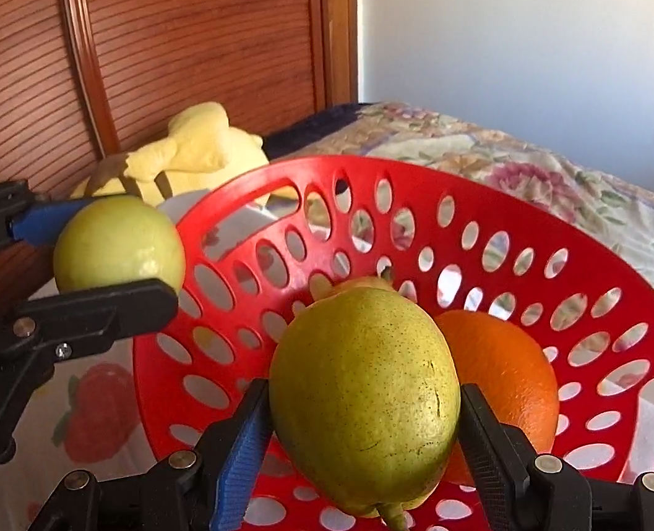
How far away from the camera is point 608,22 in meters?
1.059

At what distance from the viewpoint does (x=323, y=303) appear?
0.363ft

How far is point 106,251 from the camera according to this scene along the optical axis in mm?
103

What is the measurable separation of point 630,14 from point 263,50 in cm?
152.8

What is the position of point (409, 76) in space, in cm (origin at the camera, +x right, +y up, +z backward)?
(43.6, 105.7, -190.3)

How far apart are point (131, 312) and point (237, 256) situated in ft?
0.360

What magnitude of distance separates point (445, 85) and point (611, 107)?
0.880 m

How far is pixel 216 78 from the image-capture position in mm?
836

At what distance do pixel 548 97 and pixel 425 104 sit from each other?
69.3 centimetres

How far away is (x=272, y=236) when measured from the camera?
22.4cm

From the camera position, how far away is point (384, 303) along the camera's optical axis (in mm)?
103

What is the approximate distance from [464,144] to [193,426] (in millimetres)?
1111

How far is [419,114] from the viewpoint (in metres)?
1.188

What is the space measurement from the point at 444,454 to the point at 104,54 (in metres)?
0.846

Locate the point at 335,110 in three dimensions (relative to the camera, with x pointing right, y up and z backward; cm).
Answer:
(2.1, 51.3, -119.3)

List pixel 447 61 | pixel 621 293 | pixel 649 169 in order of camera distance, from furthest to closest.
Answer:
1. pixel 447 61
2. pixel 649 169
3. pixel 621 293

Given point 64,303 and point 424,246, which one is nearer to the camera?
point 64,303

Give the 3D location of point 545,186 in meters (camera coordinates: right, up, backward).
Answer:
(0.570, 0.218, -0.874)

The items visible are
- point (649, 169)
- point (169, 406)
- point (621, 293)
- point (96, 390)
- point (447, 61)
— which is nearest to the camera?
point (169, 406)

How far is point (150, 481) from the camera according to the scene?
0.216 ft

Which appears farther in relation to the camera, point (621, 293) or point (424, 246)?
point (424, 246)

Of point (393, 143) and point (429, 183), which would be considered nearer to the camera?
point (429, 183)

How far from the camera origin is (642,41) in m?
0.997
